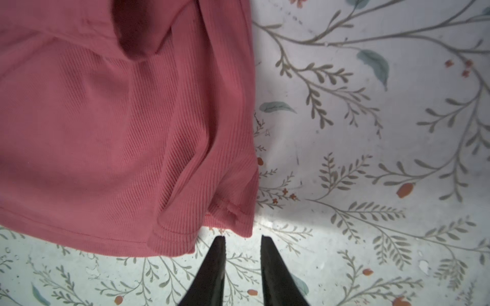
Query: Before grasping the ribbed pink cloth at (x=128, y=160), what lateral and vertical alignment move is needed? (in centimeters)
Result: left: 8.2 centimetres / up: 2.5 centimetres
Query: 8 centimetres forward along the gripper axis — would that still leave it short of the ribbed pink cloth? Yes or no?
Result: no
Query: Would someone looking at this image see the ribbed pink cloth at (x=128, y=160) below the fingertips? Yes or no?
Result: no
